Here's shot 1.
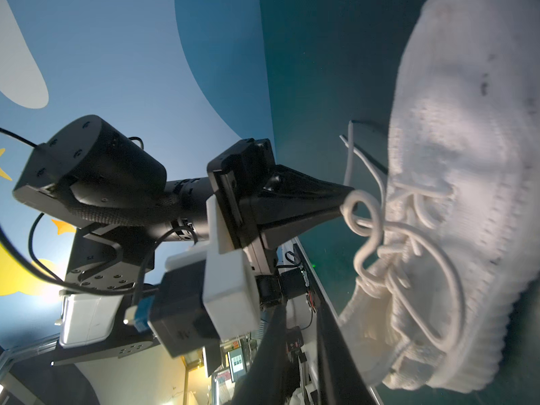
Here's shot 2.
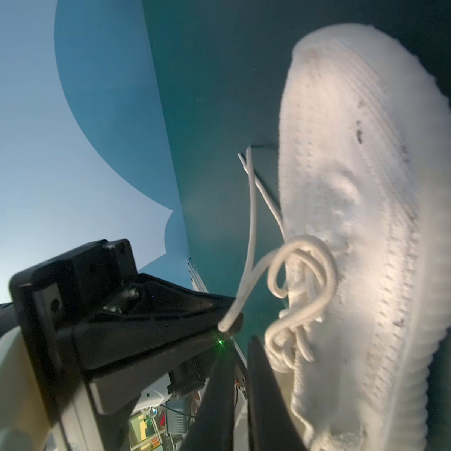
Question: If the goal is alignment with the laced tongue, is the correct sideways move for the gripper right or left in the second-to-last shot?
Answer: Right.

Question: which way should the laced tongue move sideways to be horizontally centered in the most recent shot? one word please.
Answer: Left.

